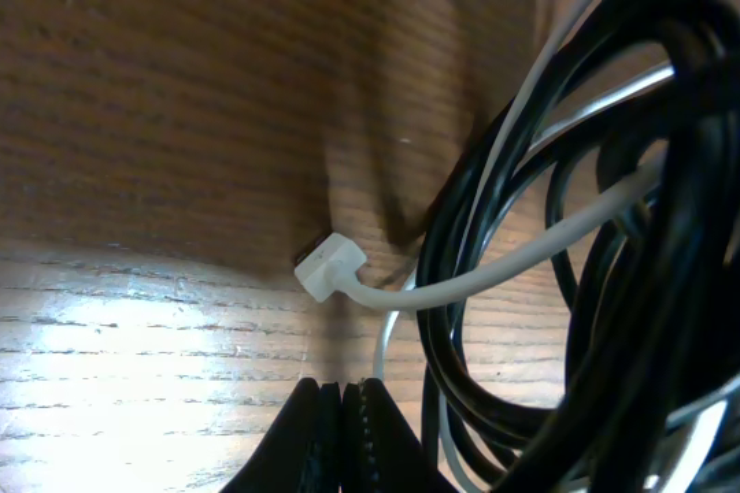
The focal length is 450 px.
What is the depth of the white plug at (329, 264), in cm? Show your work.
Real size ≈ 1.7 cm
Endpoints: (304, 288), (354, 242)
Size in the image = √((354 - 304)² + (288 - 242)²) = 68 px
Depth = focal length × real size / size in the image = 450 × 1.7 / 68 = 11.2 cm
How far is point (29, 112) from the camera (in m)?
0.075
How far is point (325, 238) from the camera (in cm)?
11.3
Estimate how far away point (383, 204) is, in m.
0.118
